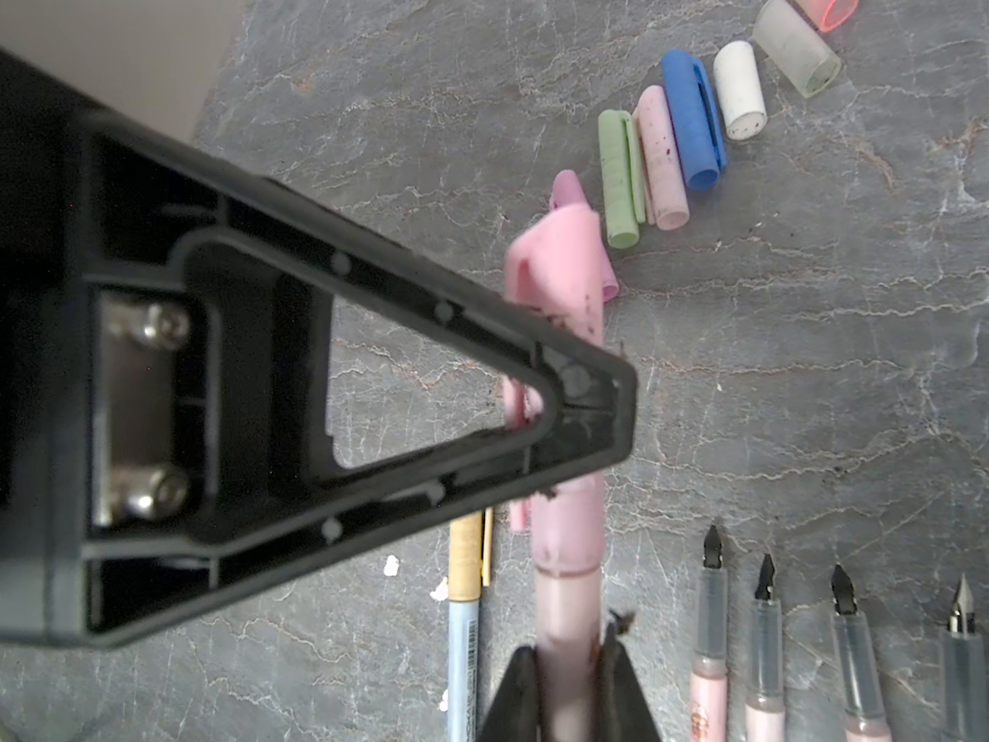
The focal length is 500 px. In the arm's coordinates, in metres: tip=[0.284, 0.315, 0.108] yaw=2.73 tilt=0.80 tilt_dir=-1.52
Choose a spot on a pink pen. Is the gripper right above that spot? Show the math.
Pink pen: at (567, 611)
Spot straight below the gripper: (672, 609)
Offset right in the picture ≈ 0.006 m (measured in the arm's xy plane; from this camera angle, the point appears left of the landing spot)
Offset up in the picture ≈ 0.014 m
Picture right, in the arm's axes = (cos(yaw), sin(yaw)) = (cos(2.73), sin(2.73)) = (-0.916, 0.400)
Picture up, in the arm's axes = (-sin(yaw), cos(yaw)) = (-0.400, -0.916)
Move = offset right × picture right + offset up × picture up = 0.006 × (-0.916, 0.400) + 0.014 × (-0.400, -0.916) = (-0.011, -0.010) m
Goal = tip + move = (0.284, 0.315) + (-0.011, -0.010) = (0.273, 0.305) m
Distance to move = √((-0.011)² + (-0.010)²) = 0.015 m
Lined up (within 0.02 m)? 0.015 < 0.02, so yes
